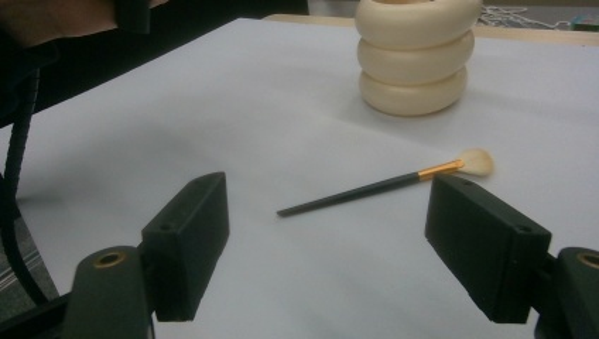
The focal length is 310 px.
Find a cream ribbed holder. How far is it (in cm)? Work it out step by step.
Pixel: (417, 41)
Opposite edges: (358, 57), (469, 57)
Size in pixels = 469 − 358 = 111 px
Real size ≈ 9.5 cm
Distance = focal length × real size / size in pixels = 310 × 9.5 / 111 = 26.5 cm
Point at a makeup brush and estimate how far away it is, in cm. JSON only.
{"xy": [472, 163], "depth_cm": 22.7}
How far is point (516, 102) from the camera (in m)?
0.28
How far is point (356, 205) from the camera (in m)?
0.23
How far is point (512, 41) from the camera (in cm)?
37.0
